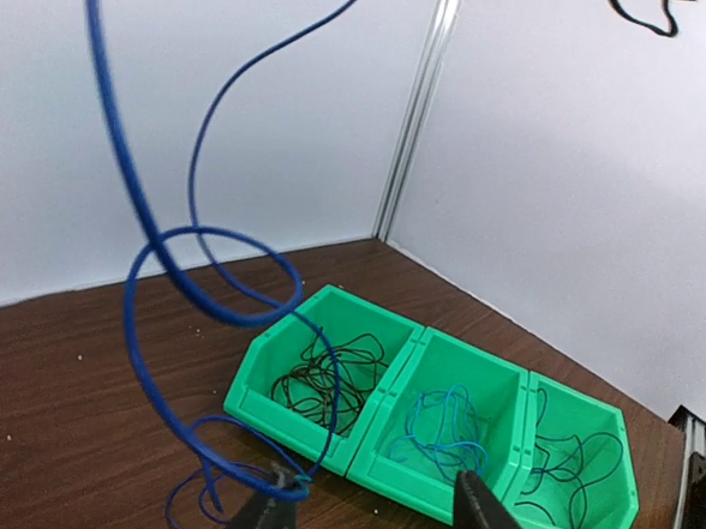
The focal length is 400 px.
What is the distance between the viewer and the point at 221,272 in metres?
0.538

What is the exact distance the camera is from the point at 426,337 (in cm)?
40.1

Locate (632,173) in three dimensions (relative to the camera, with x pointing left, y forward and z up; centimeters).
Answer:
(-43.9, 52.3, 14.9)

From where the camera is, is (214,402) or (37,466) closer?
(37,466)

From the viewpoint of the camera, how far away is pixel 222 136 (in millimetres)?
544

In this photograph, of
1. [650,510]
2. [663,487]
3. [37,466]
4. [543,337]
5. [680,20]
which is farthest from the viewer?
[543,337]

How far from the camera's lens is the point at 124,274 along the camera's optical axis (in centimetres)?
51.5

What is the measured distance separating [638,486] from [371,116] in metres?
0.726

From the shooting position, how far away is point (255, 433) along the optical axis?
1.105 ft

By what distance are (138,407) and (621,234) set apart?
0.696m

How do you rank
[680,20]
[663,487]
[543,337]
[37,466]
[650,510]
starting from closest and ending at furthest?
[37,466] < [650,510] < [663,487] < [680,20] < [543,337]

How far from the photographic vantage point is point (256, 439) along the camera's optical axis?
333 mm

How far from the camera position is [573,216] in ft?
1.989

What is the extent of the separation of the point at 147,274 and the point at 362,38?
512 mm

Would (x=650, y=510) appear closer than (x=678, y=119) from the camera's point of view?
Yes

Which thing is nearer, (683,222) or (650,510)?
(650,510)

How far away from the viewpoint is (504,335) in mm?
605

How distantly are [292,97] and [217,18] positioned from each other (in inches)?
7.03

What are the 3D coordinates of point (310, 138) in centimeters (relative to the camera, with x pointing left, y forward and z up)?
(7.2, 65.4, 21.1)

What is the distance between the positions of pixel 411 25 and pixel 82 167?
2.018ft

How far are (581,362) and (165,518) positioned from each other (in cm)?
67.0

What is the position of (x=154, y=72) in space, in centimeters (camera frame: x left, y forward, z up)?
(25.1, 43.1, 24.3)

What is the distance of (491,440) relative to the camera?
0.357 meters
